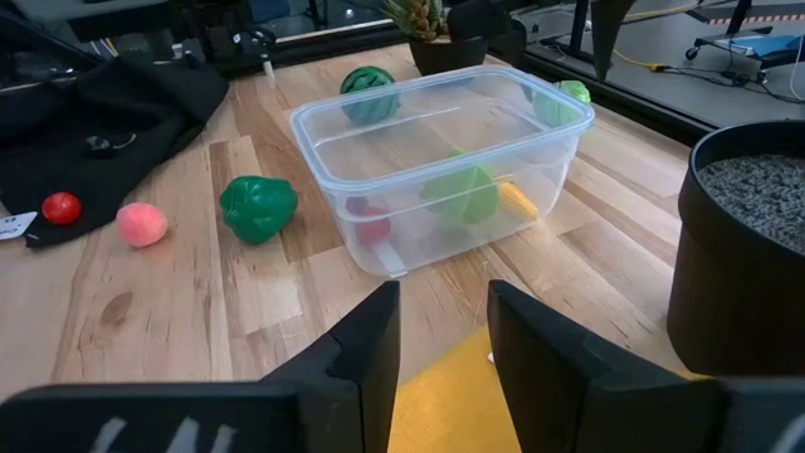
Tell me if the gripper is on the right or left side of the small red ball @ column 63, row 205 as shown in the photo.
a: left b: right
b
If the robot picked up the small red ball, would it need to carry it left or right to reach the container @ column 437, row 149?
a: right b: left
a
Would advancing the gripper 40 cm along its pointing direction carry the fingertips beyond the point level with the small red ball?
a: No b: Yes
b
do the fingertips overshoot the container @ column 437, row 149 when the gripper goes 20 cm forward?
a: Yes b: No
b
